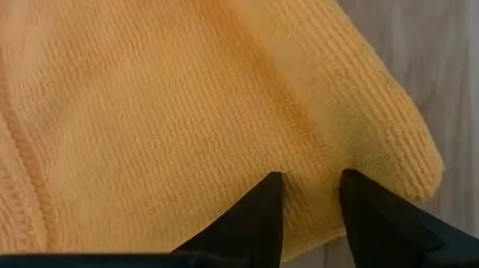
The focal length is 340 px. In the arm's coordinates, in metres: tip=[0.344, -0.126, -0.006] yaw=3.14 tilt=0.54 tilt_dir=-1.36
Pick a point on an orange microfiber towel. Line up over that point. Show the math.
Orange microfiber towel: pixel (164, 69)
Spot straight below the gripper: (310, 186)
Error right in the picture ≈ -0.050 m
Error up in the picture ≈ 0.041 m
Picture right, in the arm's axes = (cos(yaw), sin(yaw)) = (cos(3.14), sin(3.14)) = (-1.000, 0.002)
Picture up, in the arm's axes = (-sin(yaw), cos(yaw)) = (-0.002, -1.000)
Move = error right × picture right + error up × picture up = -0.050 × (-1.000, 0.002) + 0.041 × (-0.002, -1.000) = (0.050, -0.041) m
New position = tip + move = (0.344, -0.126) + (0.050, -0.041) = (0.394, -0.167) m
Length of the move = √(0.050² + (-0.041)²) = 0.065 m
Already lined up (within 0.02 m)? 0.065 ≥ 0.02, so no
